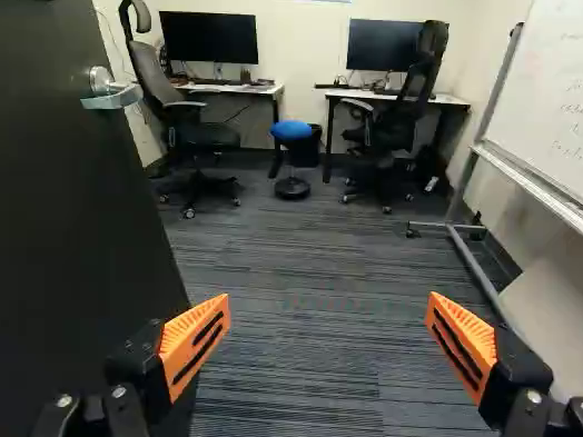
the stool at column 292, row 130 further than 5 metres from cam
no
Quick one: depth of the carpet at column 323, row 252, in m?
1.71 metres
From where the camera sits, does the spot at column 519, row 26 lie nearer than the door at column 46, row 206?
no
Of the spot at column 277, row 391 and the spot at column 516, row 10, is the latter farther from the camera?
yes
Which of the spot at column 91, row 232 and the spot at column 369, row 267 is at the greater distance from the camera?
the spot at column 369, row 267
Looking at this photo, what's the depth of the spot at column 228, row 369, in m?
1.07 metres
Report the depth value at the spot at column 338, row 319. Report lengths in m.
1.26 metres
